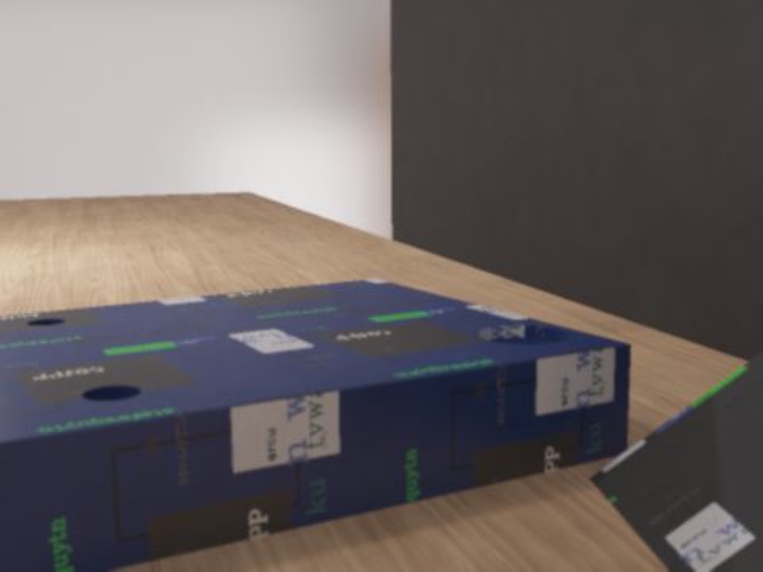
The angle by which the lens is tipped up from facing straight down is 81°.
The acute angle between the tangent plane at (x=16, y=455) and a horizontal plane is 90°.
